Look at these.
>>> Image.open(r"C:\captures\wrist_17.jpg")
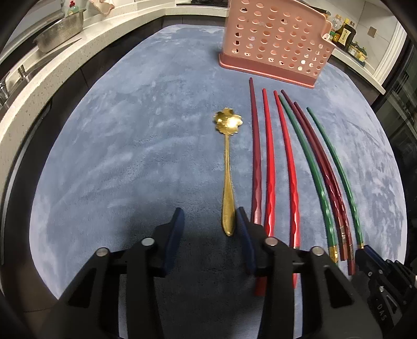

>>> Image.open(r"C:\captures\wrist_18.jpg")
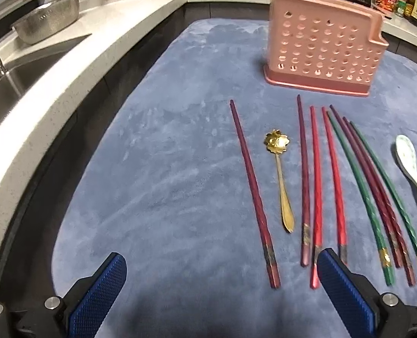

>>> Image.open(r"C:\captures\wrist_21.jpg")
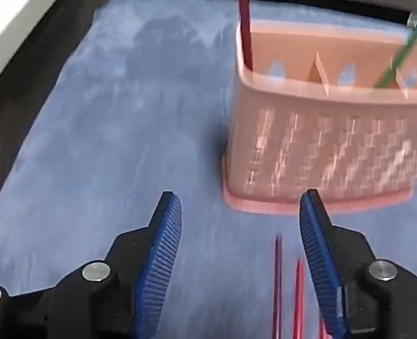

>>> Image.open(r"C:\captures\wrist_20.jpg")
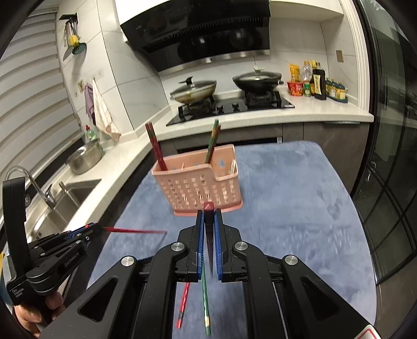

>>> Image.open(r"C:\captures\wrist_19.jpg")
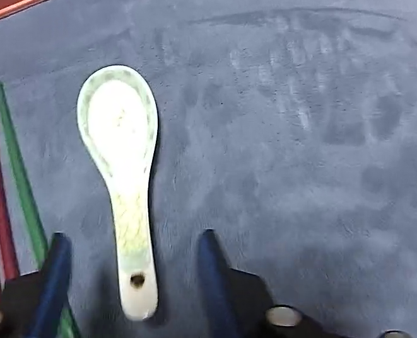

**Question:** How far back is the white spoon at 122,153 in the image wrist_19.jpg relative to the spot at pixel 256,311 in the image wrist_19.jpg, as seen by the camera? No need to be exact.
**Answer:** 85 millimeters

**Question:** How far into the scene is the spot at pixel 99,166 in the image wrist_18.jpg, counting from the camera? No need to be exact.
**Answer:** 272 millimeters

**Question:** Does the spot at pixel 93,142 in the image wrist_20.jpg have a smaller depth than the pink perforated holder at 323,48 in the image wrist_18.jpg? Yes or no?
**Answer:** No

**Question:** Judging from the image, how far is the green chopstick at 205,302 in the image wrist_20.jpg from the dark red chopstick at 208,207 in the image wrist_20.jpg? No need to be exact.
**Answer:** 238 millimeters

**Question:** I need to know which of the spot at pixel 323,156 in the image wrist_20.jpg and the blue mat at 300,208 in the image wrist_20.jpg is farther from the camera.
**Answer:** The spot at pixel 323,156 in the image wrist_20.jpg

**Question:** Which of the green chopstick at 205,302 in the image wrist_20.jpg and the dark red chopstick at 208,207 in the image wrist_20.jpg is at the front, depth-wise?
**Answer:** The dark red chopstick

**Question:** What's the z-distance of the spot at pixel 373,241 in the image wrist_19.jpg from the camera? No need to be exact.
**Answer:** 157 millimeters

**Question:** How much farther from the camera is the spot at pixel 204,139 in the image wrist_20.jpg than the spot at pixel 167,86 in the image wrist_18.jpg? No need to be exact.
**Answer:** 500 millimeters

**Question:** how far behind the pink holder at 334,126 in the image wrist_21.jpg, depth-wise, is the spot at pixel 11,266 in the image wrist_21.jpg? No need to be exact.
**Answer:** 56 millimeters

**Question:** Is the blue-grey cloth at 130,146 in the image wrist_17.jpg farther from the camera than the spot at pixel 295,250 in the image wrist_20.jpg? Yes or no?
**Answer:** No

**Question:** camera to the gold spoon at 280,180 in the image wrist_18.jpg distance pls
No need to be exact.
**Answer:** 240 millimeters

